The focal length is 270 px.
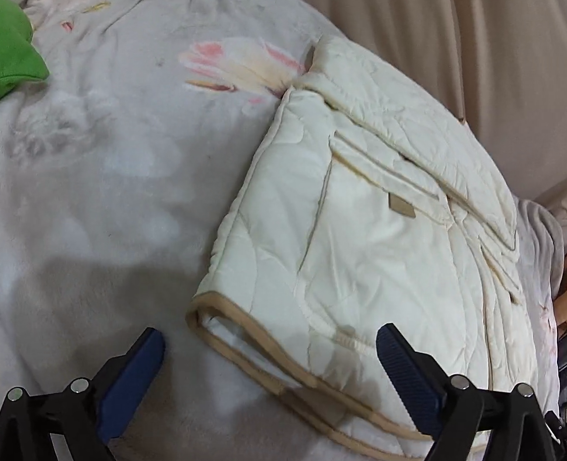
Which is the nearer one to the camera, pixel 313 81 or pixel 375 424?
pixel 375 424

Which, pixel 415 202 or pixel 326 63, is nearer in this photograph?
pixel 415 202

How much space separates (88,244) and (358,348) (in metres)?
0.14

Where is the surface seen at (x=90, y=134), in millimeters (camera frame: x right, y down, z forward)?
(-130, -69, 141)

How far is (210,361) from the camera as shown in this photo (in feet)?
0.34

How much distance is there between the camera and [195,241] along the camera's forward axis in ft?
0.45

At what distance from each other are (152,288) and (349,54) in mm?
394

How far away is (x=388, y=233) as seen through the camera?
175 millimetres

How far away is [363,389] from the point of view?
0.358 feet

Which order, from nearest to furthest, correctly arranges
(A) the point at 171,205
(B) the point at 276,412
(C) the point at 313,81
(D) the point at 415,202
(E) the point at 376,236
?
(B) the point at 276,412, (A) the point at 171,205, (E) the point at 376,236, (D) the point at 415,202, (C) the point at 313,81

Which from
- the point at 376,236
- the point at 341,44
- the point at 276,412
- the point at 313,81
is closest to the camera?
the point at 276,412

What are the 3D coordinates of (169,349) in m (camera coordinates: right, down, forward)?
(-0.049, 0.051, 0.101)

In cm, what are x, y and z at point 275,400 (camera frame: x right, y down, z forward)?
(-0.3, 7.8, 10.6)

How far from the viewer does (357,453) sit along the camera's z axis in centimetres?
10.1

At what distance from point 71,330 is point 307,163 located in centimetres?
17.1

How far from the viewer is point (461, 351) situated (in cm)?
15.1

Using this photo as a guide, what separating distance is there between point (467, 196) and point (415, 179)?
0.13 metres

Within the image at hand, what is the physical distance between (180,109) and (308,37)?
34.8cm

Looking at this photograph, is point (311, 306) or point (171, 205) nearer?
point (311, 306)

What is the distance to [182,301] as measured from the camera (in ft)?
0.38

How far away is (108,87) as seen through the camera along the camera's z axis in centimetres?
17.4

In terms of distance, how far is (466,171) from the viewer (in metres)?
0.34

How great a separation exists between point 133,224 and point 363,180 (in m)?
0.17
